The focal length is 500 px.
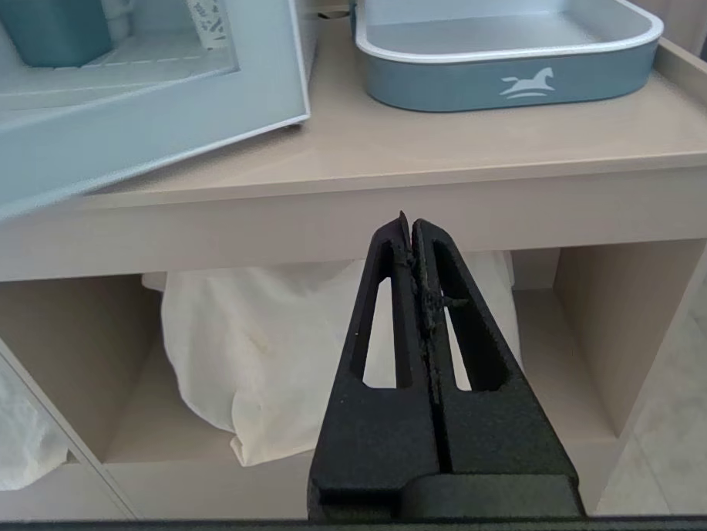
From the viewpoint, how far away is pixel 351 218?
483 mm

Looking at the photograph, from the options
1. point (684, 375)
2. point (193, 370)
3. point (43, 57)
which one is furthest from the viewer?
point (684, 375)

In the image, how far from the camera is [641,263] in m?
0.647

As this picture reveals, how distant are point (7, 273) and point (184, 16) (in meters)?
0.395

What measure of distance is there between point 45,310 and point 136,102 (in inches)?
15.77

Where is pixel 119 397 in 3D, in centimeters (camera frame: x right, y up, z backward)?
(-39.6, -22.3, -86.4)

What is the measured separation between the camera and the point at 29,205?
447mm

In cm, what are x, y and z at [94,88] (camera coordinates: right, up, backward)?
(-27.7, 19.0, -54.5)

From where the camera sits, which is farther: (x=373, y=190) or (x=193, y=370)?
(x=193, y=370)

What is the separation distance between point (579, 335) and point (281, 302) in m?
0.534

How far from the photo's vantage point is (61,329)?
2.403ft

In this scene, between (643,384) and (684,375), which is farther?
(684,375)

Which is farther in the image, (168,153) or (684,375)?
(684,375)

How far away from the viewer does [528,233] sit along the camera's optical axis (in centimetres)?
49.6

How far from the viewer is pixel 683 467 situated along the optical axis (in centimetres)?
109.0

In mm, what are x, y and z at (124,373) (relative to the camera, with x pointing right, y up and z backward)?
(-397, -187, -886)

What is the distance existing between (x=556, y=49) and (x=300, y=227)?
312 millimetres

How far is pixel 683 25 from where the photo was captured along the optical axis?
0.989 meters

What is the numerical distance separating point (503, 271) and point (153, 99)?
0.495 m

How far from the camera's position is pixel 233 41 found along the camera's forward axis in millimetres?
454

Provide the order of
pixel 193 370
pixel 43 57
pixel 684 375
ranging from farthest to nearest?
pixel 684 375 → pixel 193 370 → pixel 43 57

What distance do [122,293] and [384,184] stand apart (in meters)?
0.638

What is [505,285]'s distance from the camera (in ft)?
2.349
